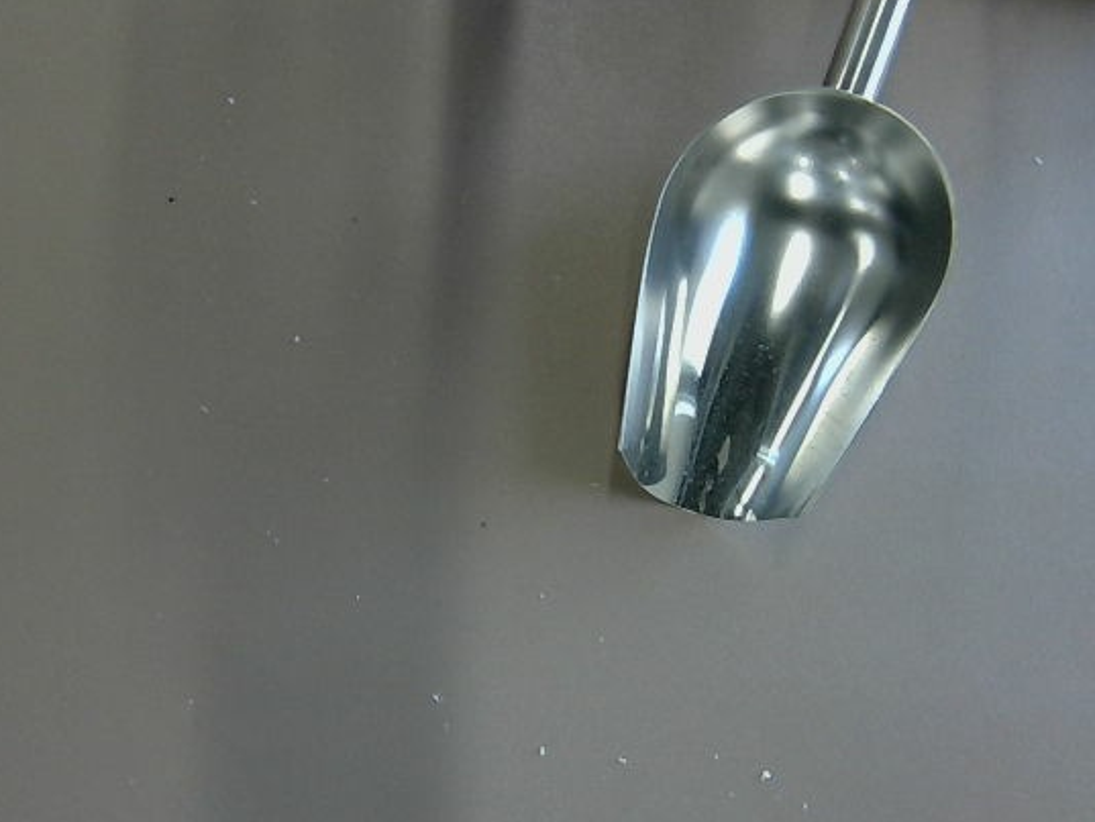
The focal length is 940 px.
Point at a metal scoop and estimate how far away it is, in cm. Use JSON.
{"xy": [794, 317], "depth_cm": 32.1}
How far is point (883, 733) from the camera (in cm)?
33.9
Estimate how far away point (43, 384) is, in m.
0.35
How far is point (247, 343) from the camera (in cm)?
34.9
